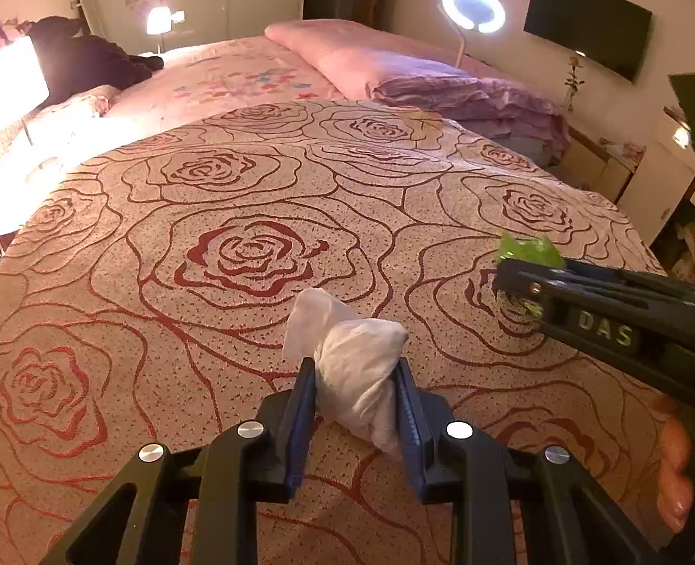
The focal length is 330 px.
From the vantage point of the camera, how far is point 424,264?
18.0cm

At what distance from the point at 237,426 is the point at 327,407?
0.132ft

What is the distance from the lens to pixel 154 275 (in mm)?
152

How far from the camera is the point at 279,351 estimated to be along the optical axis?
13.6 centimetres

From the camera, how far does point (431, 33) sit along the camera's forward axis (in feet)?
8.165

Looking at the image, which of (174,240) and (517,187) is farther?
(517,187)

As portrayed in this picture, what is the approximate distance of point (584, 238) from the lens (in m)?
0.231

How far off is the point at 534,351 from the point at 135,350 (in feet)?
0.644

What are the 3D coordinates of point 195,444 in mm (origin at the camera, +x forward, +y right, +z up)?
(104, -58, -61)

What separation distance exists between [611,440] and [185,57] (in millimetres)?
2036

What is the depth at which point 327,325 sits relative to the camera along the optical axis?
12.1 centimetres

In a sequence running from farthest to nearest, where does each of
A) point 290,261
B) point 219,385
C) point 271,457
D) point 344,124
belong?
point 344,124 > point 290,261 > point 219,385 > point 271,457

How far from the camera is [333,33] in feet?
3.509

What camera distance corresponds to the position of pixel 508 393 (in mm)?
133

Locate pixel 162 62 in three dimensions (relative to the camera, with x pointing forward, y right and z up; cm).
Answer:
(118.9, -94.2, 112.5)

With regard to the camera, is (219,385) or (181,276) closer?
(219,385)

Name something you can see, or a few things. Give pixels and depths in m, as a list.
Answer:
- bedspread (246,202): 0.198 m
- white tissue (352,367): 0.107 m

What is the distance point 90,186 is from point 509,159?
0.437m
